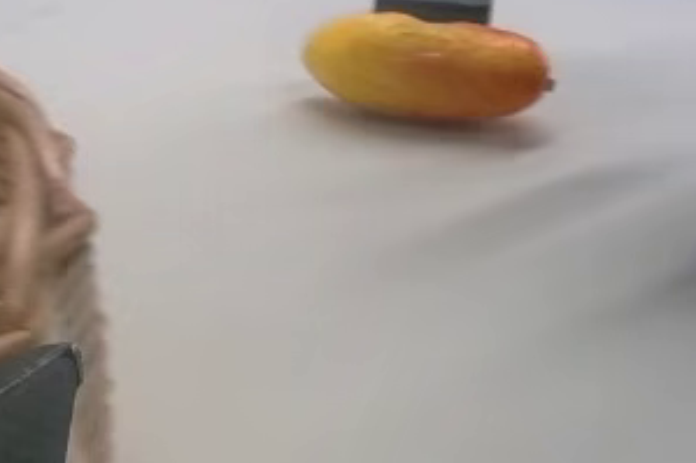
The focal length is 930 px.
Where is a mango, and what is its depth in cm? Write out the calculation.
Position in the image: (392, 63)
Opposite edges: (303, 52), (550, 86)
Apparent size = sqrt((550 - 303)^2 + (86 - 52)^2) = 249 px
Physical size ≈ 11.4 cm
Depth = focal length * physical size / apparent size = 930 * 11.4 / 249 = 42.6 cm
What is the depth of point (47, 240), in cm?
14.0
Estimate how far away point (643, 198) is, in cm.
38.5
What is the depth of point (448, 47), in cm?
41.0
